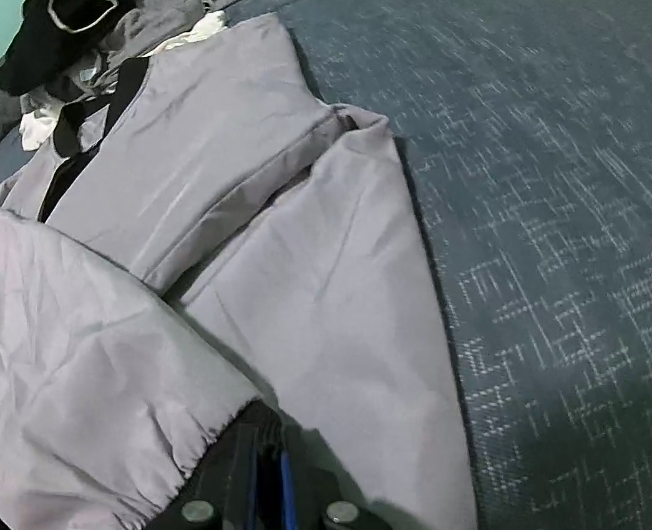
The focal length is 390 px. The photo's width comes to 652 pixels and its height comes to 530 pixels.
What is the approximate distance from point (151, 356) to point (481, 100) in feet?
0.74

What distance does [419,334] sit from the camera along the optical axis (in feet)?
0.40

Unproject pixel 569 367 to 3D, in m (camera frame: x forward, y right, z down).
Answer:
(0.106, 0.082, 0.029)

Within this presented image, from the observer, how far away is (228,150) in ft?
0.72

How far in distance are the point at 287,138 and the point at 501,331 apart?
14.6 cm

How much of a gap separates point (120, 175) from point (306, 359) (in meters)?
0.22

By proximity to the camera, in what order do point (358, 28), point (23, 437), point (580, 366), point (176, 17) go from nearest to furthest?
point (580, 366)
point (23, 437)
point (358, 28)
point (176, 17)

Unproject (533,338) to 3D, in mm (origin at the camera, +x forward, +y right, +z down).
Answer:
(117, 72, 21)

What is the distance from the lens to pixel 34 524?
0.11 meters

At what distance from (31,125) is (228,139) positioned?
1.997 feet

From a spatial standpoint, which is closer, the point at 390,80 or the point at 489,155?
the point at 489,155

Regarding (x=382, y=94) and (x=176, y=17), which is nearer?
(x=382, y=94)

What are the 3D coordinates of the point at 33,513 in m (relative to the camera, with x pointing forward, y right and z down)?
(0.115, -0.139, 0.115)

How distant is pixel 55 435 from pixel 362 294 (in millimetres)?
161

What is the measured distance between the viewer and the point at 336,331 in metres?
0.13

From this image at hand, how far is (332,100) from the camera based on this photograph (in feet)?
0.84

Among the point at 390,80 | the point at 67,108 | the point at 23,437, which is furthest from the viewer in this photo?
the point at 67,108

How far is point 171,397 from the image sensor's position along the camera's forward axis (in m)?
0.14

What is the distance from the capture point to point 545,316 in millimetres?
120

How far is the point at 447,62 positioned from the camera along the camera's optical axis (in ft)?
0.77

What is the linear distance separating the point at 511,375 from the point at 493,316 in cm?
2.3

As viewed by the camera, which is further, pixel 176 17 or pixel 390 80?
pixel 176 17

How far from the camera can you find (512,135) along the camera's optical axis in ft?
0.58
